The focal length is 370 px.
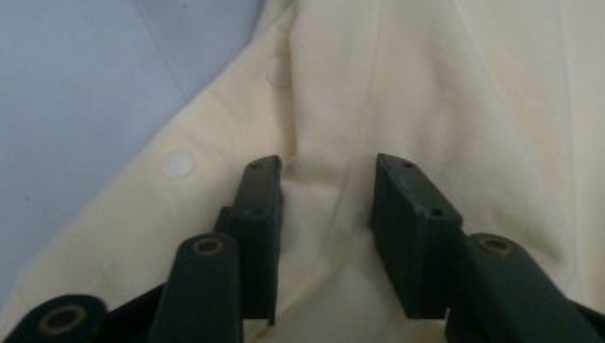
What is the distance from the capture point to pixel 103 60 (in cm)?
12.7

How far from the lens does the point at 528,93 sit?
114 mm

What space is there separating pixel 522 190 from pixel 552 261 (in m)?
0.02

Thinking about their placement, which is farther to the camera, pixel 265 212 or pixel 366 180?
pixel 366 180

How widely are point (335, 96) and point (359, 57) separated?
0.01m

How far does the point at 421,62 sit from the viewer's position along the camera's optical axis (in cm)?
10.6

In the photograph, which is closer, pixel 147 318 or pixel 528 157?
pixel 147 318

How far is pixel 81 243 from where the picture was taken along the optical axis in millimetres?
89

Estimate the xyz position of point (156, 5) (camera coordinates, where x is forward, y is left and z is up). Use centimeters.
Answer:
(13.6, 5.5, 6.2)

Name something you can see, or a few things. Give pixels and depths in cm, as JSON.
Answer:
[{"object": "garment", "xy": [481, 63], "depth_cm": 10.7}]

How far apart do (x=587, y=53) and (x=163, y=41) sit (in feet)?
0.49

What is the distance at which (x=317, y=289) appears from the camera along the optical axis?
0.09 m

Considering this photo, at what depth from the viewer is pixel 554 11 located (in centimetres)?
12.6

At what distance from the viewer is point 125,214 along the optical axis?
0.09m

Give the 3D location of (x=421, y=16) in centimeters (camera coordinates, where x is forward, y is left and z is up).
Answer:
(10.9, -3.5, 4.6)

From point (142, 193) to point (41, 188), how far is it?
0.145 ft

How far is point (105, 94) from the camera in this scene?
12.4 centimetres

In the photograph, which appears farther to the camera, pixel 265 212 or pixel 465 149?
pixel 465 149
